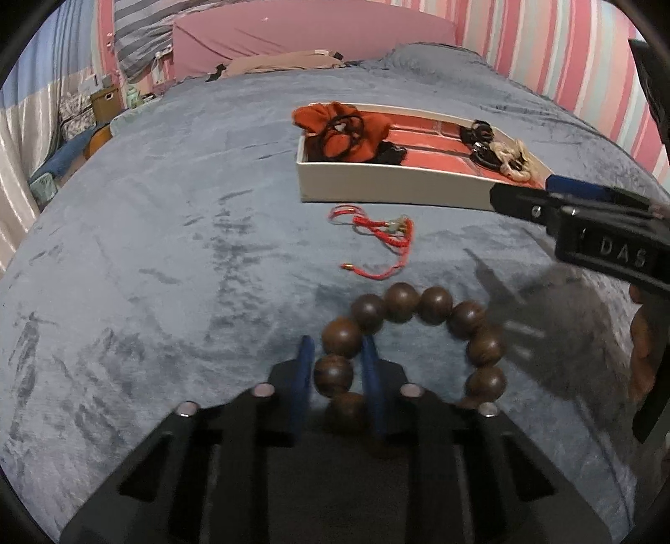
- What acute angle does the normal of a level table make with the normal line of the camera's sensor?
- 40°
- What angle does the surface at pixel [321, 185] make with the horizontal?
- 88°
